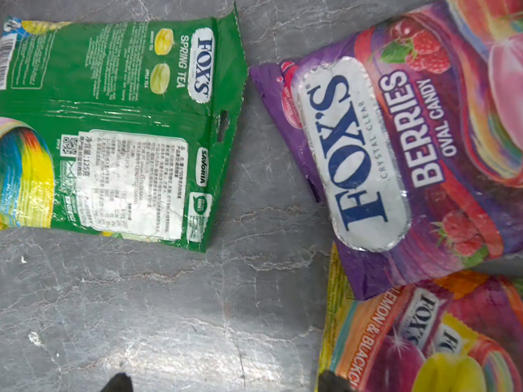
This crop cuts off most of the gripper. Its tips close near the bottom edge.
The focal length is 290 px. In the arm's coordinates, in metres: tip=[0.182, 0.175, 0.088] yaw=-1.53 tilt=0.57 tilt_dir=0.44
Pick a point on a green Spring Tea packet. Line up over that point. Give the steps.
Green Spring Tea packet: pixel (113, 129)
Where the gripper would land: (250, 324)
Gap right in the picture ≈ -0.076 m
Gap up in the picture ≈ 0.108 m
Picture right, in the arm's axes = (cos(yaw), sin(yaw)) = (cos(-1.53), sin(-1.53)) = (0.041, -0.999)
Picture up, in the arm's axes = (-sin(yaw), cos(yaw)) = (0.999, 0.041)
Move = gap right × picture right + gap up × picture up = -0.076 × (0.041, -0.999) + 0.108 × (0.999, 0.041) = (0.105, 0.080) m
New position = tip + move = (0.182, 0.175) + (0.105, 0.080) = (0.287, 0.255) m
Length of the move = √(0.105² + 0.080²) = 0.132 m
Lined up already (within 0.02 m)? 0.132 ≥ 0.02, so no
